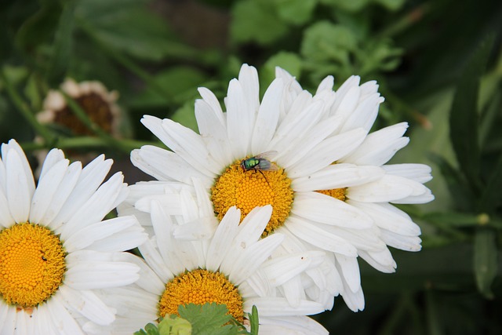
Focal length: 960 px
How much distance separates the camera from the flower center with pollen at (253, 193)? 27.7 cm.
What is the distance between the yellow disc floret at (201, 293) and the flower center with pollen at (253, 193), measured point to point? 3.2 cm.
Does the yellow disc floret at (201, 293) lie beyond 20 cm of the camera? (yes/no) Yes.
distance camera the green fly at (260, 163) 27.5 cm.
Report the depth value at the surface at (15, 234). 27.7 cm.
What depth would a depth sensor at the camera report for the surface at (471, 175)? 34.1 cm.
